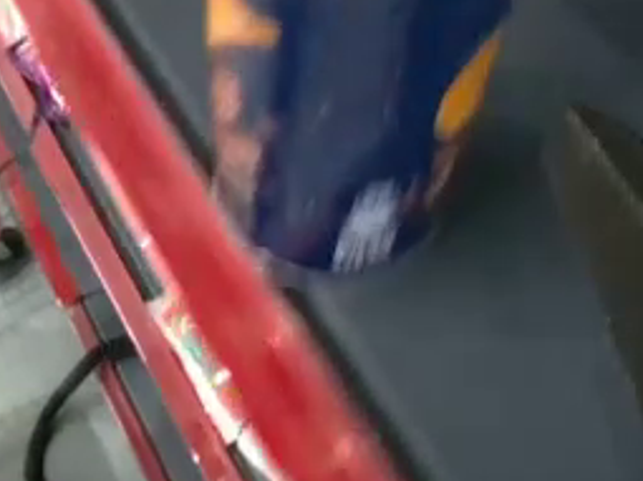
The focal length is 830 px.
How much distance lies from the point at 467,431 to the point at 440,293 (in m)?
0.037

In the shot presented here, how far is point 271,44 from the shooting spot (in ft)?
0.556

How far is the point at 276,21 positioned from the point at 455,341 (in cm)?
10.6

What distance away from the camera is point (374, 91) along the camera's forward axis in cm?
17.6

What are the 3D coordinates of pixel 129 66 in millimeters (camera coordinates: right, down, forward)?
(-64, -58, 271)

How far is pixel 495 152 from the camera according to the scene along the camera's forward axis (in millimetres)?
263

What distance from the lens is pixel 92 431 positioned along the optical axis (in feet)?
3.643

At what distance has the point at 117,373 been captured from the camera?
105.6cm

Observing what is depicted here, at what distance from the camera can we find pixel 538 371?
231 mm

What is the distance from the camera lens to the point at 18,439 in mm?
1118

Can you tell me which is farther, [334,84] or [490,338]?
[490,338]

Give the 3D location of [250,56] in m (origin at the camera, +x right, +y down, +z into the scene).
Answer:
(-0.015, -0.039, 0.176)

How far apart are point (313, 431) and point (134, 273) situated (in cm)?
48.1

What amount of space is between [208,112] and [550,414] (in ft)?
0.426

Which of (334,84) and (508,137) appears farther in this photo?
(508,137)

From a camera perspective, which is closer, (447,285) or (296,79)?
(296,79)

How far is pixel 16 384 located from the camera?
1149mm

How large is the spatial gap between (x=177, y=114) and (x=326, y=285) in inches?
2.96

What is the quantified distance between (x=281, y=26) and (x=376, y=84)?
0.078 ft

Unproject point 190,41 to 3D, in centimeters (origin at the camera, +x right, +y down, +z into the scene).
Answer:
(-4.4, -6.8, 27.7)

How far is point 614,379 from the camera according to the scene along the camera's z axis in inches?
9.15
